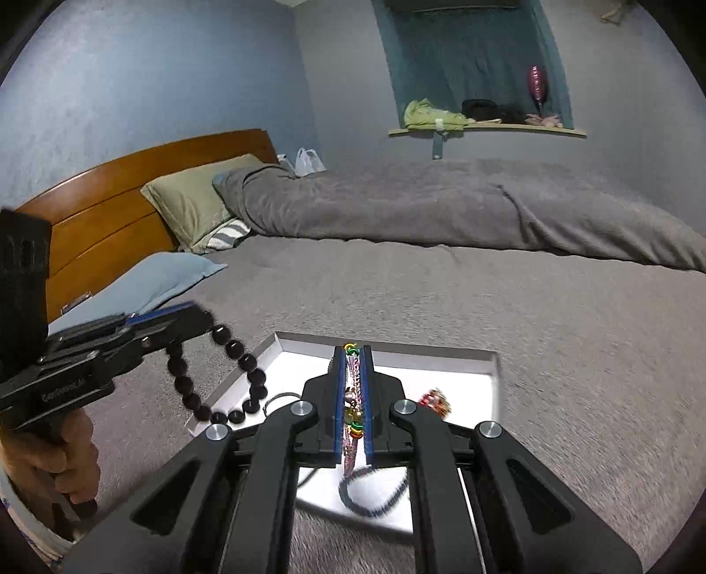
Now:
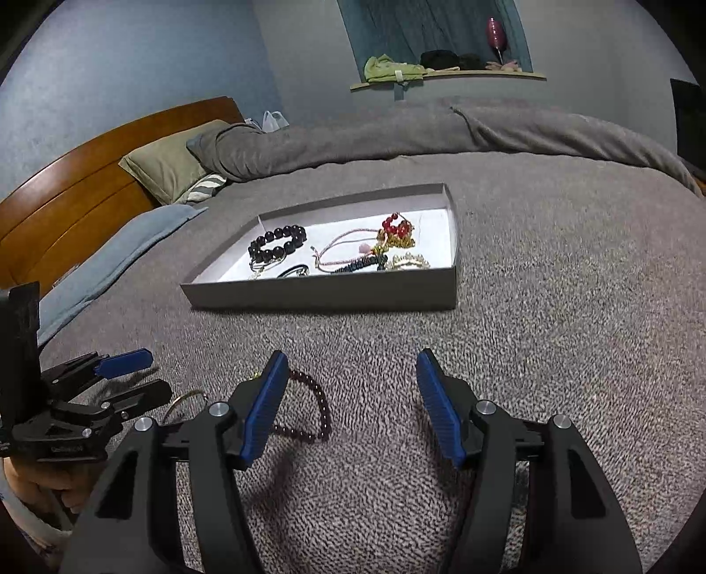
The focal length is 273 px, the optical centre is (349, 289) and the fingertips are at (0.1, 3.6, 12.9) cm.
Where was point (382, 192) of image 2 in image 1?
[422, 347]
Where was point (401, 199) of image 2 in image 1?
[443, 359]
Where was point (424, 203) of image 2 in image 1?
[468, 367]
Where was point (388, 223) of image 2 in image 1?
[424, 402]
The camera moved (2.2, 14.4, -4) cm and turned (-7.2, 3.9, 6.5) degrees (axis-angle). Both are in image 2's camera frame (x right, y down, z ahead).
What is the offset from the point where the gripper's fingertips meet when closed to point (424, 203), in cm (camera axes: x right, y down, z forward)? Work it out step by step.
In image 1: (468, 367)
Lens distortion: too large to triangulate
Estimated depth: about 32.7 cm
Right of the camera: about 9.6 cm
Down from the camera: about -11.0 cm
From the fingertips = (right, down, depth) - fingertips = (9.6, -11.0, 32.7) - (0.1, 3.6, 12.9) = (9.5, -14.6, 19.8) cm
Between the fingers? no
